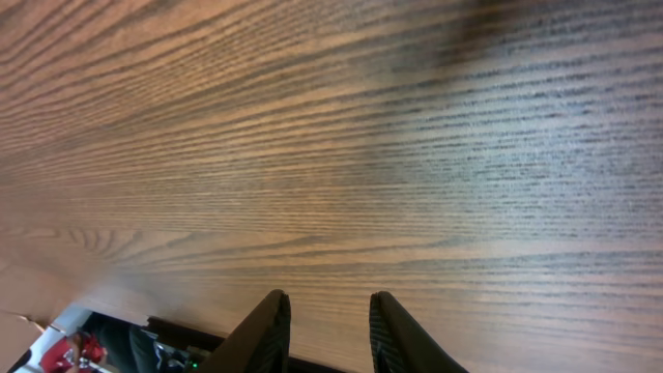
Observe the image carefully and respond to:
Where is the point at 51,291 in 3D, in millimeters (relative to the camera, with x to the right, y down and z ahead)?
(-609, 234, 731)

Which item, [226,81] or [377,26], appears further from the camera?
[226,81]

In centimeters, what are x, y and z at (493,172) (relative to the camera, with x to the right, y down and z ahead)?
(5.7, -0.4, 11.4)

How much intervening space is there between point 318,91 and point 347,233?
7.9cm

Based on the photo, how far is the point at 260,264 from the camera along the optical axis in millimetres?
235

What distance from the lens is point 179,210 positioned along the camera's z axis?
0.738ft

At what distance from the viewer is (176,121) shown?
161mm

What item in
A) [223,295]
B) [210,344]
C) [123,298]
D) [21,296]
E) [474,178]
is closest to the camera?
[474,178]

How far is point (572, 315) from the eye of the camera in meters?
0.149

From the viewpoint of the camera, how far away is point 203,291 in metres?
0.323

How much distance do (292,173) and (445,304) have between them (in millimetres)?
109

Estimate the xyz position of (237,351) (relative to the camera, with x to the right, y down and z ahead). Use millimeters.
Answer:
(-16, 30, 60)

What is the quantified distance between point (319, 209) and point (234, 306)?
20.3 cm

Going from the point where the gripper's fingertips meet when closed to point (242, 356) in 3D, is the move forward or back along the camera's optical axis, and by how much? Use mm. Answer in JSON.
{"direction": "back", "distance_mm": 36}

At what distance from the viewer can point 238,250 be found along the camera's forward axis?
0.761 ft

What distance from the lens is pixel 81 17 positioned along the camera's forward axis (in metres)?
0.137

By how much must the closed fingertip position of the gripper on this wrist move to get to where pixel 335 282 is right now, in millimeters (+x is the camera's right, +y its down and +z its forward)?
(4, 26, 116)

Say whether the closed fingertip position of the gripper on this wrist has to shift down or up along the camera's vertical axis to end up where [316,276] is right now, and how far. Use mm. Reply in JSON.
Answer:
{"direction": "down", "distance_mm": 23}

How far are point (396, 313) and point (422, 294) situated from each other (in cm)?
11.8

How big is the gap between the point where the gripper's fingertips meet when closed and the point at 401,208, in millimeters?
63

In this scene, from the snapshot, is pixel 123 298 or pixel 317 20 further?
pixel 123 298

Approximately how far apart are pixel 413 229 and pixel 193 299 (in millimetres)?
292

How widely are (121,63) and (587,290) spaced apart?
220 mm

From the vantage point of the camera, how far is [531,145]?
10.3 cm

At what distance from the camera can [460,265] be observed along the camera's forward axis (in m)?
0.155

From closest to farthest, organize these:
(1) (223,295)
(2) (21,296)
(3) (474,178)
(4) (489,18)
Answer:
(4) (489,18), (3) (474,178), (1) (223,295), (2) (21,296)
